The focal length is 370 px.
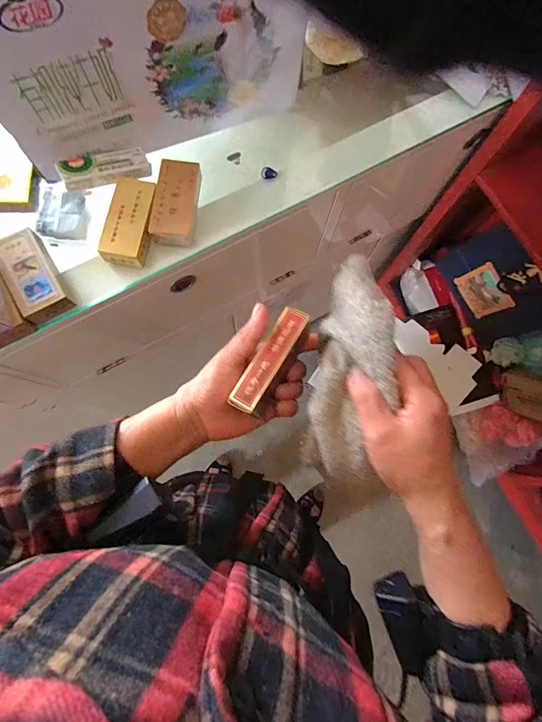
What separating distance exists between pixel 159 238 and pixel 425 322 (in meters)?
0.812

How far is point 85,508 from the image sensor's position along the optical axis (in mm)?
302

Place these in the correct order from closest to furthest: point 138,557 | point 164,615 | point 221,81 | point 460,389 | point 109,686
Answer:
point 109,686
point 164,615
point 138,557
point 221,81
point 460,389

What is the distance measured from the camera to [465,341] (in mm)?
1009

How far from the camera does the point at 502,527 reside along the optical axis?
1284 millimetres

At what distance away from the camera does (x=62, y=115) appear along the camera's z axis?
0.412m

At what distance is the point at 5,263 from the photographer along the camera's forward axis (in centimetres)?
43.1

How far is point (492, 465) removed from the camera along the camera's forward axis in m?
1.003

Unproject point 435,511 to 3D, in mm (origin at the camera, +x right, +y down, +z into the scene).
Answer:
(119, 109, 271)

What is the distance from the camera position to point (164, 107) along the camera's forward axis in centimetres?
45.5

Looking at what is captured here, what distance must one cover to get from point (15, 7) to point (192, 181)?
0.686ft

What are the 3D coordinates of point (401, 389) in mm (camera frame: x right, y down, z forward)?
(103, 22, 294)

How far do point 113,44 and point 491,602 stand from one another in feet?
1.931

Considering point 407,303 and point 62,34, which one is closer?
point 62,34

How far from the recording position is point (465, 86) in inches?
21.65

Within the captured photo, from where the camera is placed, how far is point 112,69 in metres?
0.390

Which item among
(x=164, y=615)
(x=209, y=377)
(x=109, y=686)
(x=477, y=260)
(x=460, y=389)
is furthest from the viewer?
(x=460, y=389)

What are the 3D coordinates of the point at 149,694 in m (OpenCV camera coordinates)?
(-0.054, 0.149, 0.167)

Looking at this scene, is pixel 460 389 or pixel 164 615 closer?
pixel 164 615

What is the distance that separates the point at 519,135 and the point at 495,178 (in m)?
0.083

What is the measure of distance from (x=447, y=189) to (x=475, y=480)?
754mm

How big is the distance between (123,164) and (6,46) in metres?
0.151

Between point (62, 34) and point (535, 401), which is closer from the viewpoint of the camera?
point (62, 34)
